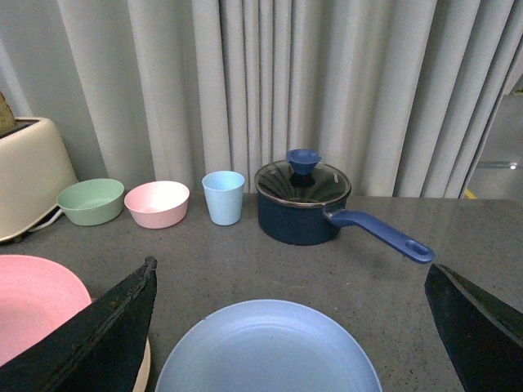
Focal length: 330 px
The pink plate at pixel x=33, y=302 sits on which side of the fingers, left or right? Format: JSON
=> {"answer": "left"}
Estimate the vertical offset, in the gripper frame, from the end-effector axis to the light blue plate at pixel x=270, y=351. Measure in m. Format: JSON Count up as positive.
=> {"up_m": -0.275}
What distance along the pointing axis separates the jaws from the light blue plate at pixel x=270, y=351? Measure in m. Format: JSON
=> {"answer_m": 0.164}
